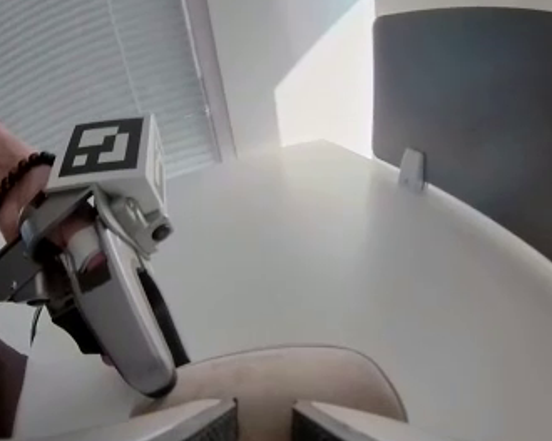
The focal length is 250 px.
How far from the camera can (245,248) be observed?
0.992 feet

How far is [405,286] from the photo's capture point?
218 mm

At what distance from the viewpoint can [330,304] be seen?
0.699 ft

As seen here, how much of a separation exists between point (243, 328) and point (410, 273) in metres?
0.172

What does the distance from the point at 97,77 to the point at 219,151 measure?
326mm

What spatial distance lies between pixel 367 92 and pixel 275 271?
0.611m

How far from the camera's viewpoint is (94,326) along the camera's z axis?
101 mm

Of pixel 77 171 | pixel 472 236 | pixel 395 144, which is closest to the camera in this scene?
pixel 77 171

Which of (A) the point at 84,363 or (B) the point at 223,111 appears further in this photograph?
(B) the point at 223,111

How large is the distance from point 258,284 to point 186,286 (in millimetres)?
82

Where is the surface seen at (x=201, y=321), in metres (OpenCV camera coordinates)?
(-0.070, 0.093, 0.215)

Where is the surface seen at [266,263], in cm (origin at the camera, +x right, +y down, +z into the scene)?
(-1.0, 4.6, 27.4)

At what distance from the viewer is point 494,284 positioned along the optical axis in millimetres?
201

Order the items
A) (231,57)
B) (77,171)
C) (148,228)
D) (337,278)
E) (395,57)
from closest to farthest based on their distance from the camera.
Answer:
(77,171), (148,228), (337,278), (395,57), (231,57)

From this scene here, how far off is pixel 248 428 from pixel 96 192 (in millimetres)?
143

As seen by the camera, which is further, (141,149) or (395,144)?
(395,144)

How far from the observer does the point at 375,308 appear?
20.3 cm

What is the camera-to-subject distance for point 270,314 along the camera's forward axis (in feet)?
0.696

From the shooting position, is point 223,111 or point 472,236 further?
point 223,111

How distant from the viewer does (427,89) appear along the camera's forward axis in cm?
30.4

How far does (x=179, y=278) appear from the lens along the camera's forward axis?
0.272 metres

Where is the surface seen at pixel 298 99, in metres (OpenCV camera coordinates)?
(0.056, -0.300, 0.612)

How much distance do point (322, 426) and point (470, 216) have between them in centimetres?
34.5
